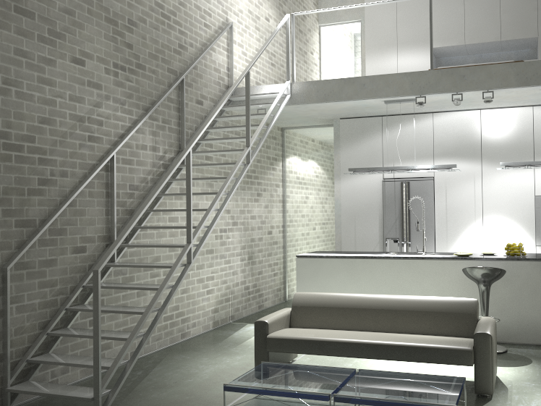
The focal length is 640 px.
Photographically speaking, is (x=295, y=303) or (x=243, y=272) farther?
(x=243, y=272)

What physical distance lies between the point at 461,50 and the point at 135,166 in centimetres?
746

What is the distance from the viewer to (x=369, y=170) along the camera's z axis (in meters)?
8.59

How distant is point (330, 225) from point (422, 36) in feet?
13.0

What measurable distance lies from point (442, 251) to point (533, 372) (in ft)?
11.6

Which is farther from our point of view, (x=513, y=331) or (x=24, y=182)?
(x=513, y=331)

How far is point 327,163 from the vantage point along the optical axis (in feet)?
35.3

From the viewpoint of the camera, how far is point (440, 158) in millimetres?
9481

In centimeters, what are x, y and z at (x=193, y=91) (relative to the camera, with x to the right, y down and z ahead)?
(-97, -140, 807)

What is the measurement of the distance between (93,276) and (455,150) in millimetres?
6319

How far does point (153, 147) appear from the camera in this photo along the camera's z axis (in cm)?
716

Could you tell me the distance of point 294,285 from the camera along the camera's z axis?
36.0 ft

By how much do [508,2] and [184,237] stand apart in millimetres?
7328

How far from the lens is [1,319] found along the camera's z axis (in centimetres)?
502

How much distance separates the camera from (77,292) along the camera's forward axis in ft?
19.0

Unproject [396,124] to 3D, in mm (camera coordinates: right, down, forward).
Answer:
(1912, -1184, 9720)

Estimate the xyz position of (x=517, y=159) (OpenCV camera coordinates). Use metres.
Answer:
(3.50, -0.61, 9.10)

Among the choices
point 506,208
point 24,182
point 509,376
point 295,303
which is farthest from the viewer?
point 506,208

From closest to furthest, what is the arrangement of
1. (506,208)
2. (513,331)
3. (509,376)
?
(509,376), (513,331), (506,208)

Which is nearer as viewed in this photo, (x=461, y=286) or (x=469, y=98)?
(x=461, y=286)

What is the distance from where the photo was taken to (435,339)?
554cm

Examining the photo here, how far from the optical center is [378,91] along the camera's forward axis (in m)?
8.31

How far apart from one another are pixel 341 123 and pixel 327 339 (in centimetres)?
505
